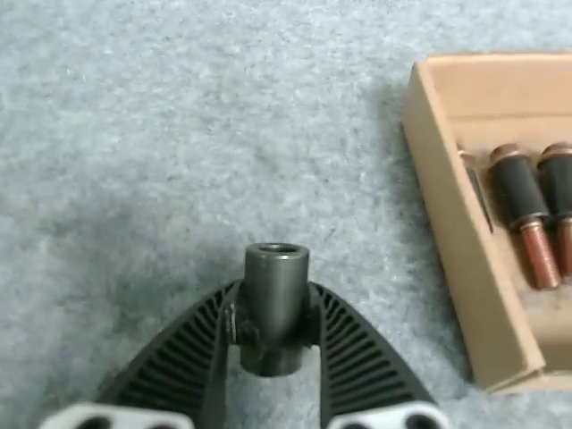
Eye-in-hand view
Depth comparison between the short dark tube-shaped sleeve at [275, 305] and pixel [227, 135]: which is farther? pixel [227, 135]
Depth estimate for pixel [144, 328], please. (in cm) about 16.5 centimetres
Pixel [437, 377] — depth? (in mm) about 159 millimetres
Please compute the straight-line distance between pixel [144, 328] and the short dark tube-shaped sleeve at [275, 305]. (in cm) about 7.9 centimetres
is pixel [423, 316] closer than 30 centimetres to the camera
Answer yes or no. yes
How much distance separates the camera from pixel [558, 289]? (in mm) about 179 millimetres
